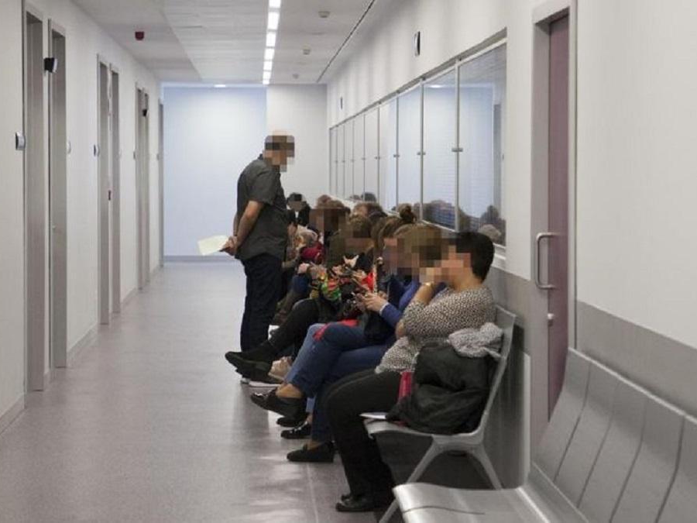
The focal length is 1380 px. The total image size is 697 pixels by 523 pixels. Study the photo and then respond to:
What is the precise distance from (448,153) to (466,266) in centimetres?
262

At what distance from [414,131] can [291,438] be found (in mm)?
3070

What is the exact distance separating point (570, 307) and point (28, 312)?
5.07 metres

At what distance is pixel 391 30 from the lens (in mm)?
11894

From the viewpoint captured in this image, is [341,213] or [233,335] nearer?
[341,213]

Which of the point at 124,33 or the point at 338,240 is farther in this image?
the point at 124,33

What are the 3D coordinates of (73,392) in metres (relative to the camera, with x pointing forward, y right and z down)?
(9.40, -1.87, 0.89)

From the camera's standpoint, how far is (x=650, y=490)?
141 inches

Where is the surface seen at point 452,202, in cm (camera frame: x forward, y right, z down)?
(816, 61, -35)

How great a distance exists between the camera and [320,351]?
709 centimetres

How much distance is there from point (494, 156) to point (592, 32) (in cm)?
209

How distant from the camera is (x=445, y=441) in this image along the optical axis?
17.9 ft

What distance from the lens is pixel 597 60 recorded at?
4.75 m

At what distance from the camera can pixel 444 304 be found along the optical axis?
579 cm

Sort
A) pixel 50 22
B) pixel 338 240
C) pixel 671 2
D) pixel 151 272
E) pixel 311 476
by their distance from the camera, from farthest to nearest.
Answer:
pixel 151 272 > pixel 50 22 > pixel 338 240 > pixel 311 476 > pixel 671 2

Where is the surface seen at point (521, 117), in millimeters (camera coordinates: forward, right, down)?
(6108, 761, -633)

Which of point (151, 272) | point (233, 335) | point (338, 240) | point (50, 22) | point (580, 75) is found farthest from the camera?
point (151, 272)

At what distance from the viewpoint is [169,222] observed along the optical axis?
25.0 metres

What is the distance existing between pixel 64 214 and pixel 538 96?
5610 millimetres

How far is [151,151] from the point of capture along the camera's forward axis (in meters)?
19.7

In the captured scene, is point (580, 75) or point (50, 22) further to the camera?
point (50, 22)

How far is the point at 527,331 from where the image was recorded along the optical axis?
587 centimetres

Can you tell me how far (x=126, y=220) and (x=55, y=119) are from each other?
533 cm
